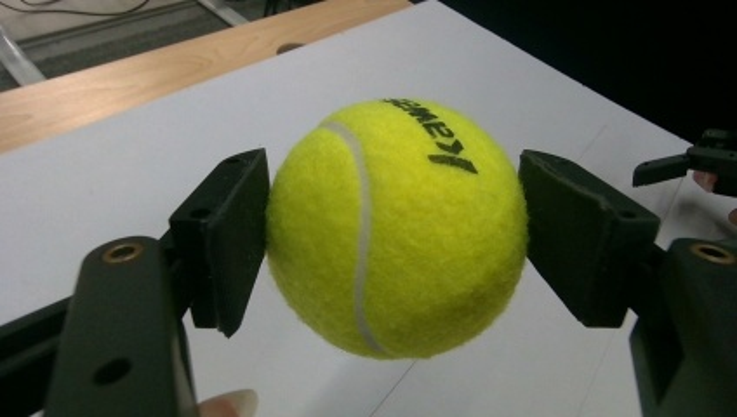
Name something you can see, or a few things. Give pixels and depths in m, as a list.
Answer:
- ball (397, 228): 0.065 m

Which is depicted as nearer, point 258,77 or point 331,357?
point 331,357

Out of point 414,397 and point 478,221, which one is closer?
point 478,221

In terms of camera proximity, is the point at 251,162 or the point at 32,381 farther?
the point at 251,162

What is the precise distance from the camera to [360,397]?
0.695 feet

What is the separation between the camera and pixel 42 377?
0.063 m

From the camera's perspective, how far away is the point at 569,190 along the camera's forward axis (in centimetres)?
8.3

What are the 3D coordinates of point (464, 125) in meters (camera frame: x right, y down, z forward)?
(0.020, -0.017, 0.077)

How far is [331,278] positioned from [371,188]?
19mm

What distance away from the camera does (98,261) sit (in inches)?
2.63

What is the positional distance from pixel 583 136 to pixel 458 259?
1.390ft

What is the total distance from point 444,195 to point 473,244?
0.011 meters

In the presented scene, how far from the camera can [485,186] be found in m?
0.070

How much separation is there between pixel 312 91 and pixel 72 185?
21.5cm

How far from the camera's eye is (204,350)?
0.212 meters

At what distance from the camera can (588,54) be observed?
716mm

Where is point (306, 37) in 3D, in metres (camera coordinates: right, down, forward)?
(-0.078, -0.218, 0.478)

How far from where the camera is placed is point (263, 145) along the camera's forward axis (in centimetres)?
31.8
